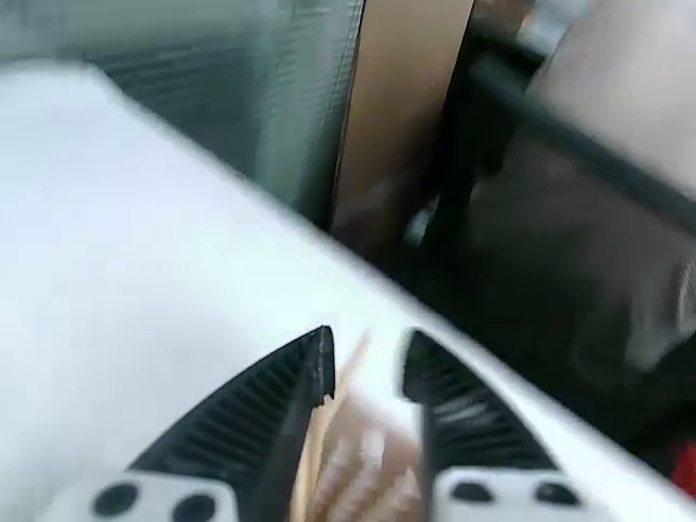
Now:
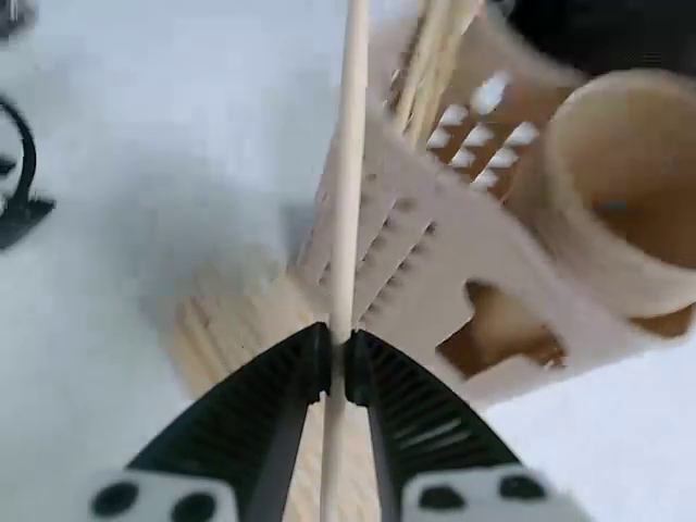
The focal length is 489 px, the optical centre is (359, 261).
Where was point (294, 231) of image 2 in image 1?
out of view
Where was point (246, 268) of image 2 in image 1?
out of view
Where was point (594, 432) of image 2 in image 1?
out of view
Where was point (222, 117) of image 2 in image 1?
[114, 427]
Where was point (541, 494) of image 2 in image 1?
on the gripper
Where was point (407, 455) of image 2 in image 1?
on the gripper
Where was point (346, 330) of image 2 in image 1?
moved
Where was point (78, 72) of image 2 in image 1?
out of view
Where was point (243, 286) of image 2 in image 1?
out of view
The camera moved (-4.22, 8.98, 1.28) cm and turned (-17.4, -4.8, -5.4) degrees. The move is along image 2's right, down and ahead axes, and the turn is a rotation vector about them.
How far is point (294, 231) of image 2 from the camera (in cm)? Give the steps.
Same point in image 1: out of view, so can't triangulate
Estimated depth ≈ 31.3 cm
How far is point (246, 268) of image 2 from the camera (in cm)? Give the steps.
Same point in image 1: out of view, so can't triangulate
Estimated depth ≈ 29.4 cm
